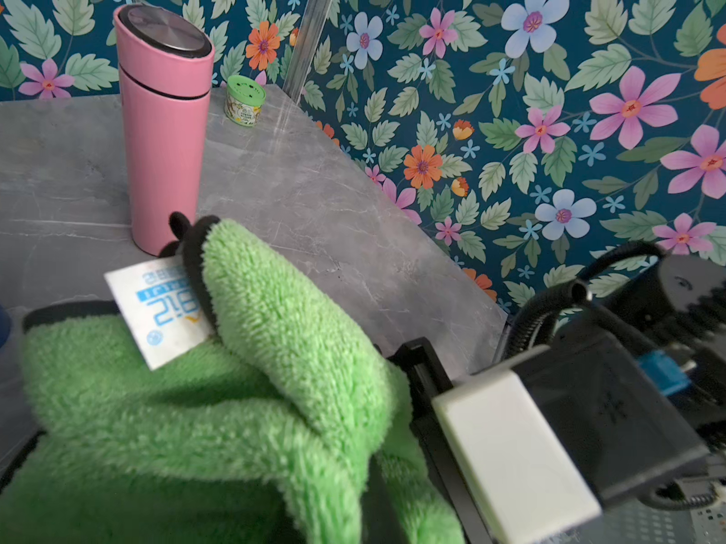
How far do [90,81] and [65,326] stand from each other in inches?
21.88

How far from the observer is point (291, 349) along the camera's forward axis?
0.069m

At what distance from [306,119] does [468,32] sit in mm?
342

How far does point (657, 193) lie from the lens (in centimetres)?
47.4

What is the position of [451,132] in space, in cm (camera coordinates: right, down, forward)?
(16.3, -24.6, 58.7)

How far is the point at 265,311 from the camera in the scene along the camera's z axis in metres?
0.073

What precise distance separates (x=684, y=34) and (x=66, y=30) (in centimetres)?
78.2

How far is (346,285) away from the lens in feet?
1.487

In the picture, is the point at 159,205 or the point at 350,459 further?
the point at 159,205

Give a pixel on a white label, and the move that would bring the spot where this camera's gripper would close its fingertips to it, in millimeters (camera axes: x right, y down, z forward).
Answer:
[161,310], offset (-47, -41, -17)

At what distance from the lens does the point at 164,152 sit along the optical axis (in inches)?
10.01

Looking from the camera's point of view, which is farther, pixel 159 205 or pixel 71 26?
pixel 71 26

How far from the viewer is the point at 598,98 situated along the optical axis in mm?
466

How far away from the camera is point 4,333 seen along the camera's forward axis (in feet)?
0.761

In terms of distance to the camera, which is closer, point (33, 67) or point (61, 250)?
point (61, 250)

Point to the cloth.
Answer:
(204, 425)

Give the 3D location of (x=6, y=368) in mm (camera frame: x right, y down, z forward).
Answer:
(-290, 74, 226)

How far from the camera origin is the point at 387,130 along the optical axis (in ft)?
2.134
